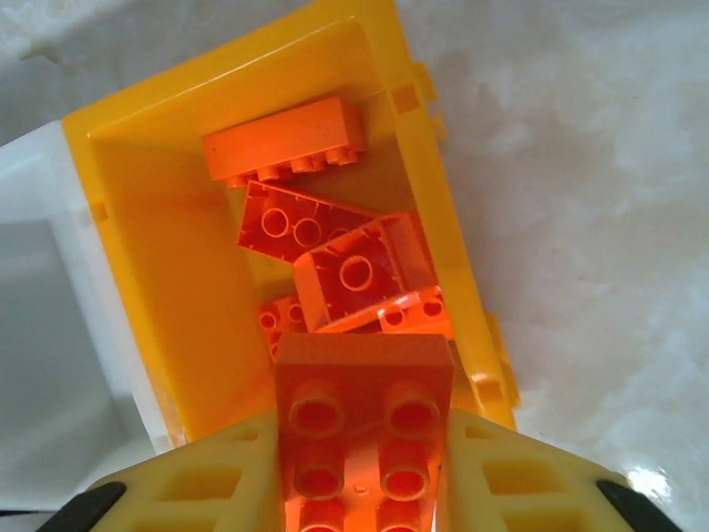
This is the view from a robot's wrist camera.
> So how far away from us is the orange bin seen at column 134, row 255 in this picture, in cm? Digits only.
15.7
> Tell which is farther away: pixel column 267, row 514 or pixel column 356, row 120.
pixel column 356, row 120
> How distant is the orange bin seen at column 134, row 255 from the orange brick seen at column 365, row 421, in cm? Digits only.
11.7
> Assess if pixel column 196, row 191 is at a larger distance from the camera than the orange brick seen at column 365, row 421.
Yes
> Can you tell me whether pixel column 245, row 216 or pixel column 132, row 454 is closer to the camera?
pixel column 245, row 216
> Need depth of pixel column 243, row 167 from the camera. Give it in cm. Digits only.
18.2
